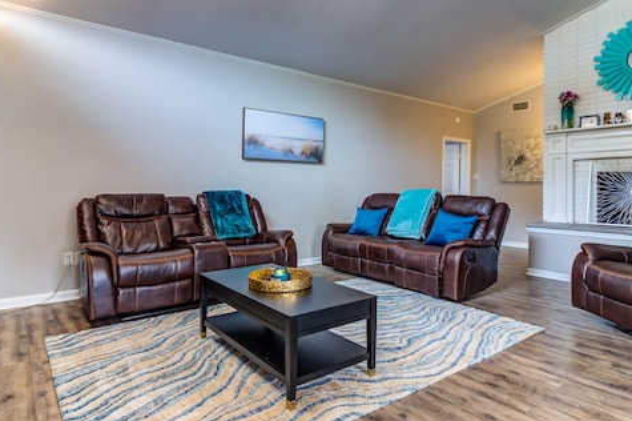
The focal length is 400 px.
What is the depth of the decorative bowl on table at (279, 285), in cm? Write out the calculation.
Opposite edges: (247, 280), (312, 280)
Actual size ≈ 36.8 cm
Size in pixels = 312 − 247 = 65 px
Depth = focal length × actual size / size in pixels = 400 × 36.8 / 65 = 226.5 cm
